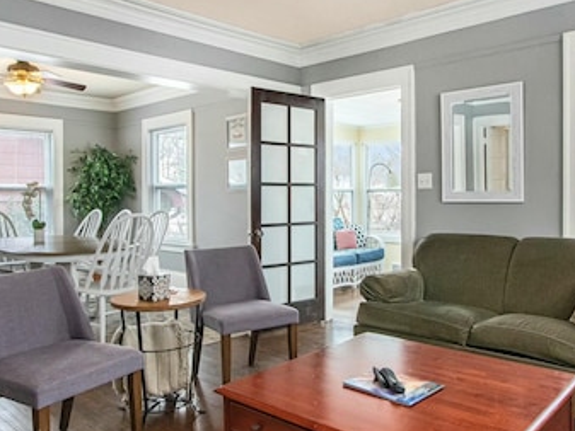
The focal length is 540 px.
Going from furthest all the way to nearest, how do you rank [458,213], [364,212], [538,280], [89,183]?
[364,212] → [89,183] → [458,213] → [538,280]

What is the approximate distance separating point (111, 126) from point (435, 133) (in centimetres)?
512

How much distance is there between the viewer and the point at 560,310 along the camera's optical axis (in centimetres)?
316

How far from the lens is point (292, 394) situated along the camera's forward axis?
1955 millimetres

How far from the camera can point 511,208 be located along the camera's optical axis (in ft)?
12.5

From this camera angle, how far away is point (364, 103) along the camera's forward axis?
6806 mm

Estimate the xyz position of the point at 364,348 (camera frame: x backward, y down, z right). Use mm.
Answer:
(-2538, 624, 363)

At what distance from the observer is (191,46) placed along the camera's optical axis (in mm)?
4337

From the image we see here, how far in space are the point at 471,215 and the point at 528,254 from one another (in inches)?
27.4

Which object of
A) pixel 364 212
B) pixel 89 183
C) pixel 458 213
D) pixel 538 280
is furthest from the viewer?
pixel 364 212

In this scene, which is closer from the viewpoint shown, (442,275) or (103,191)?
(442,275)

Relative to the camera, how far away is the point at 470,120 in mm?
4033

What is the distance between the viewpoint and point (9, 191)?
6734 millimetres

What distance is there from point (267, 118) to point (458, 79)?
163 centimetres

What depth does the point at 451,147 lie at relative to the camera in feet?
13.5

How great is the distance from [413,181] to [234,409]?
285 centimetres

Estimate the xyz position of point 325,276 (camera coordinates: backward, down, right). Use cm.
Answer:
(-522, 59, 37)

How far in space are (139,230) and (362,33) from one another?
2540mm

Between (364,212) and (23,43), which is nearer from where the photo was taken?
(23,43)

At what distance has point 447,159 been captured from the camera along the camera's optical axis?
4.14 meters

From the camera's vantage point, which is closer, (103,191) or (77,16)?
(77,16)

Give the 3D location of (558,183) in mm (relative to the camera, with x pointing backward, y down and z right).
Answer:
(-3569, -220, 1824)

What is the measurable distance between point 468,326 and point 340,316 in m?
2.43
